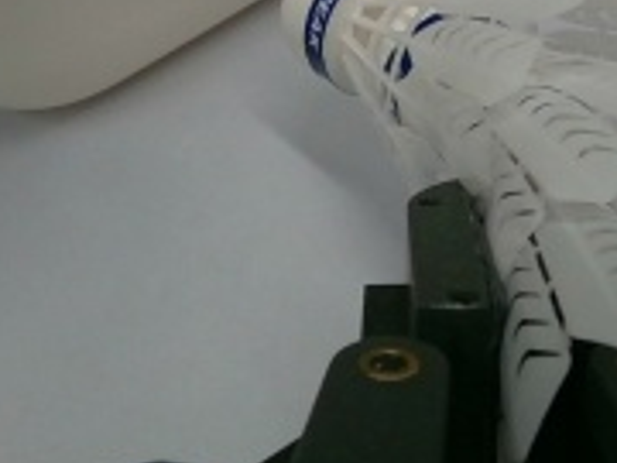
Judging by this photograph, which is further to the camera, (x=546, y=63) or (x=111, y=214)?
(x=111, y=214)

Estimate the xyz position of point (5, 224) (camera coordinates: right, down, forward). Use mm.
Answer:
(-65, -2, 172)

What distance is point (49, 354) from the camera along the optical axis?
15.1 cm

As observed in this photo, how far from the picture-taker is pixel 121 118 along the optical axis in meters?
0.185

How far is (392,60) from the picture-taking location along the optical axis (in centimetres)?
11.4

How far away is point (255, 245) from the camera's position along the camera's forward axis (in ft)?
0.511

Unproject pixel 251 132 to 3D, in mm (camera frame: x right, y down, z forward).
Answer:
(-12, -23, 175)

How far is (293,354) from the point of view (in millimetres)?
140

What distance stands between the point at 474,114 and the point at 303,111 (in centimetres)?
7.9

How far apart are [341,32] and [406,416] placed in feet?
0.256

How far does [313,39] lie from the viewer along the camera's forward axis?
13.3 cm

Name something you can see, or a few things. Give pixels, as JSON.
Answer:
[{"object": "blue band", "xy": [323, 12]}]

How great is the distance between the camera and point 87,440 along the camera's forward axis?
5.46 inches

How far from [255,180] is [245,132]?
0.050 ft

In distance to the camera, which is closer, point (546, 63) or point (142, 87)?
point (546, 63)

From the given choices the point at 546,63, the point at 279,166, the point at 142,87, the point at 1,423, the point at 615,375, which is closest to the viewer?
the point at 615,375

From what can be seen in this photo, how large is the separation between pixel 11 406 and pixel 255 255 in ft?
0.169

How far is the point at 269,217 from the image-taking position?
15.9 cm
